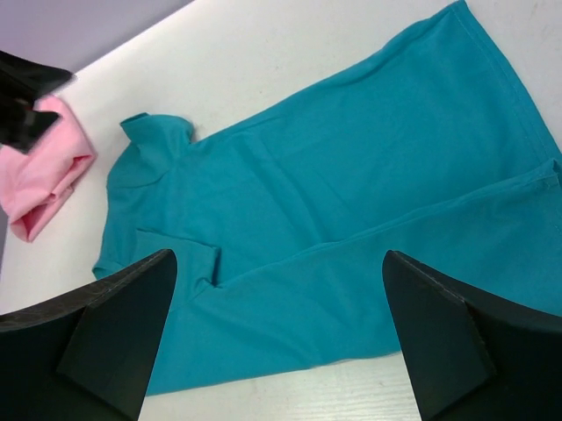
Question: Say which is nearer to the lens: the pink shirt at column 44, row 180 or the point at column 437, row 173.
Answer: the point at column 437, row 173

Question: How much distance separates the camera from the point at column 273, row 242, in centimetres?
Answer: 39.6 centimetres

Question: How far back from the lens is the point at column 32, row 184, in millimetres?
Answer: 607 millimetres

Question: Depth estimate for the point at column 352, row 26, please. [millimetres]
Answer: 422 millimetres

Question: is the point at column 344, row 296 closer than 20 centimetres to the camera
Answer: no

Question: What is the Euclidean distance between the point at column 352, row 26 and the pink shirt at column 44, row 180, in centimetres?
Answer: 55.4 centimetres

